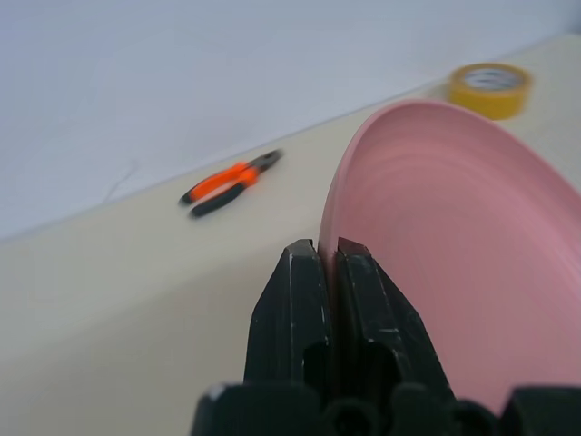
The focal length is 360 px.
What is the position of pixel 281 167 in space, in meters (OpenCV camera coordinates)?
(-0.011, -0.069, 0.474)

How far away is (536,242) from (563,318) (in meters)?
0.041

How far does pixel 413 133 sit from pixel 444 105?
0.070 feet

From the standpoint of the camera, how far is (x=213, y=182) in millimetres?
454

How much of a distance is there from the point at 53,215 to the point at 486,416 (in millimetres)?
541

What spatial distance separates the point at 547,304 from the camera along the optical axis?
7.25 inches

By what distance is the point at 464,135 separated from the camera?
0.182 meters

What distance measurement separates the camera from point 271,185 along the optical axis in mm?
452

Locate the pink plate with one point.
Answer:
(453,254)

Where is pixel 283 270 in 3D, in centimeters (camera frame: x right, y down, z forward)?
(-0.2, 1.1, 7.9)

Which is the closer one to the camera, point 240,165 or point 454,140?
point 454,140

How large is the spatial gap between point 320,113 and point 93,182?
328 mm

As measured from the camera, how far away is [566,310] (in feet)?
0.608

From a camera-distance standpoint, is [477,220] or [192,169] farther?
[192,169]

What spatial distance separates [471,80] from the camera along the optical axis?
50.8 cm

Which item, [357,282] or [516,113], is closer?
[357,282]

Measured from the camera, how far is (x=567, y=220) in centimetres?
19.8

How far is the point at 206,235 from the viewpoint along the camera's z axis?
40.9 cm
